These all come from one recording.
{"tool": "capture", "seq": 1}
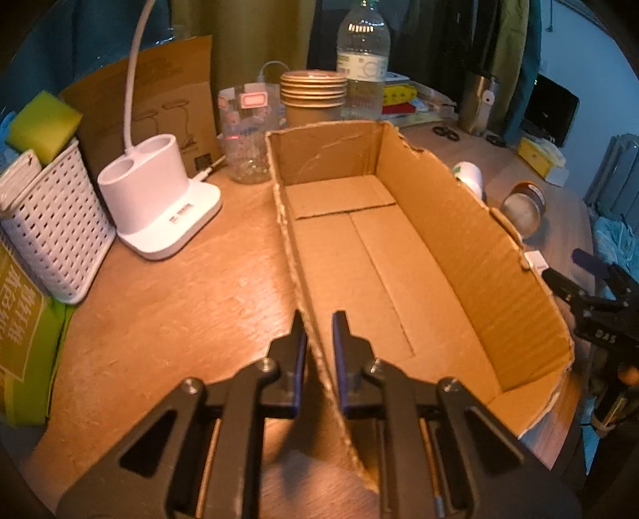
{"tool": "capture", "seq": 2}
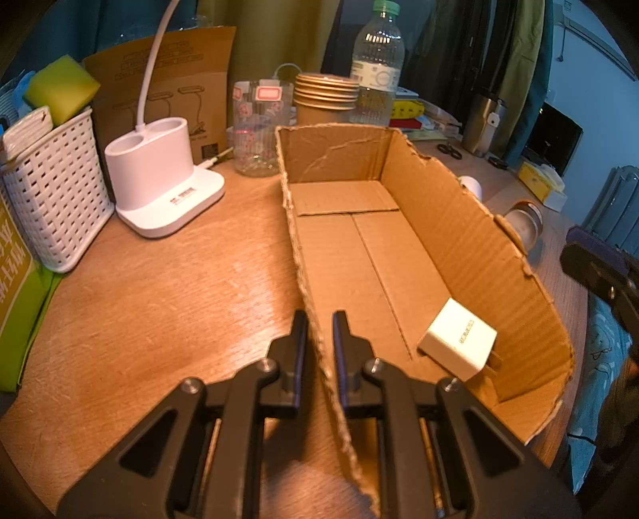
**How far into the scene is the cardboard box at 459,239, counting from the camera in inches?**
Depth: 6.3 inches.

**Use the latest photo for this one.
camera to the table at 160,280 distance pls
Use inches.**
The depth is 5.9 inches.

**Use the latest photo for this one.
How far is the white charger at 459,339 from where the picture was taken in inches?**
Roughly 4.6 inches.

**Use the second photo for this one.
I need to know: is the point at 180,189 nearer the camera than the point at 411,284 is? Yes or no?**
No.

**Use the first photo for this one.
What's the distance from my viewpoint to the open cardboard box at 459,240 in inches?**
It's roughly 6.2 inches from the lens.

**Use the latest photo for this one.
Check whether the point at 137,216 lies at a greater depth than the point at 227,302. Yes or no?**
Yes.

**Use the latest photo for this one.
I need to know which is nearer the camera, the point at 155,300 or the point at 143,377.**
The point at 143,377 is nearer.

